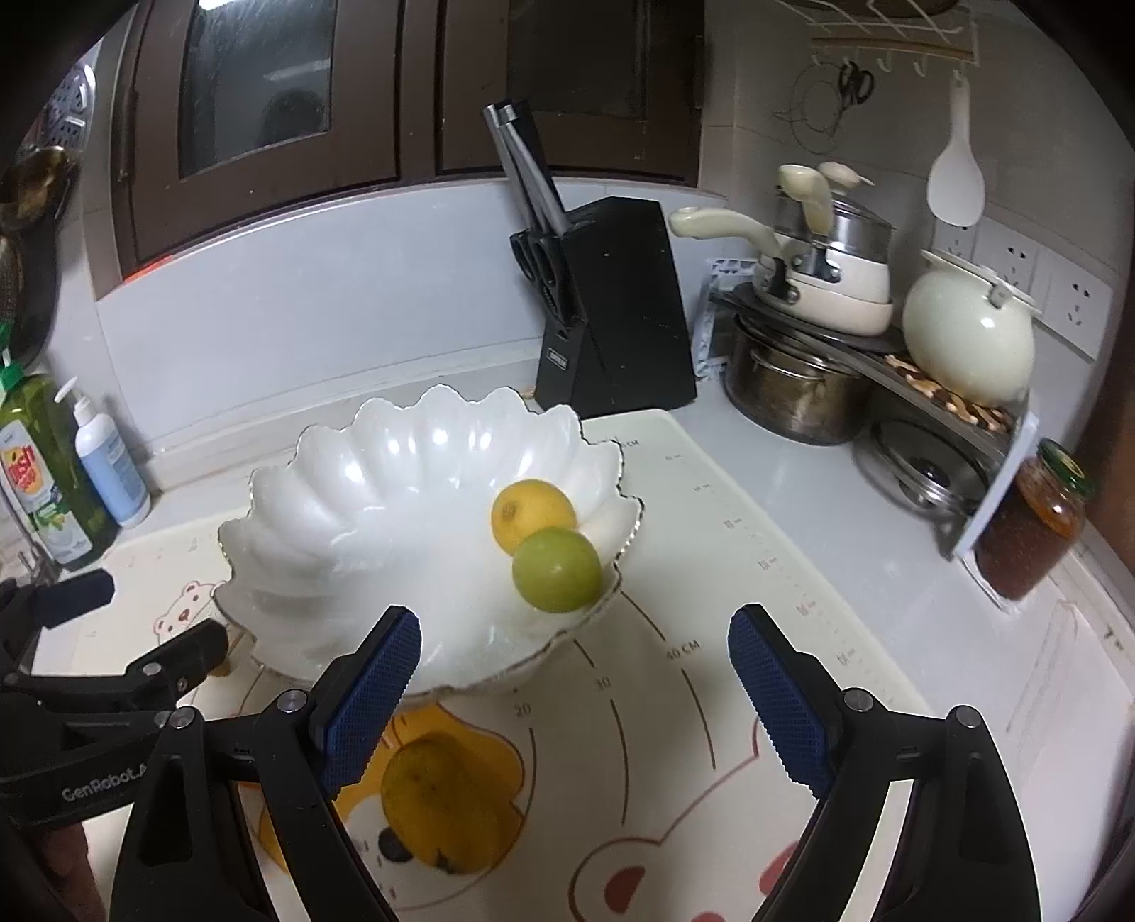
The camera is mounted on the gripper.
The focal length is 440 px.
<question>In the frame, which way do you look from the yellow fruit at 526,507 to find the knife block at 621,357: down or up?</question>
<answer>up</answer>
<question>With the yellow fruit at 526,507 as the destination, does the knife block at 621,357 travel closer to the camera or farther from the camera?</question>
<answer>closer</answer>
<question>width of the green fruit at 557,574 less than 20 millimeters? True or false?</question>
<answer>false</answer>
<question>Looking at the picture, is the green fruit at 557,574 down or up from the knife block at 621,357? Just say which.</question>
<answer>down</answer>
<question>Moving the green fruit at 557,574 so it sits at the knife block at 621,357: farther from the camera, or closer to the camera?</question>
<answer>farther</answer>
